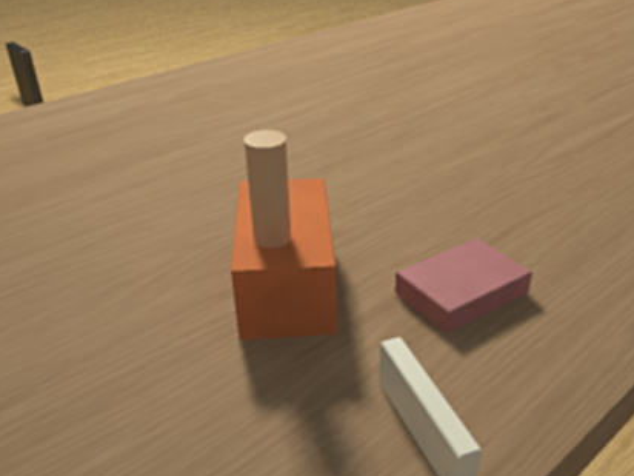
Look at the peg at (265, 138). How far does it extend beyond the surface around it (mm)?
55 mm

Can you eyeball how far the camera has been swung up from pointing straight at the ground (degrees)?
58 deg

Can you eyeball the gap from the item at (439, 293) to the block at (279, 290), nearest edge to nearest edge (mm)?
36 mm

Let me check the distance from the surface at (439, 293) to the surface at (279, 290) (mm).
86 mm

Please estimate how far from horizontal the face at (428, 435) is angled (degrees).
90 deg

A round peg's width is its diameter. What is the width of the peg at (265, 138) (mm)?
20 mm

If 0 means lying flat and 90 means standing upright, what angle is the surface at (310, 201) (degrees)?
0 deg

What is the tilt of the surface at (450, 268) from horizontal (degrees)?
0 deg

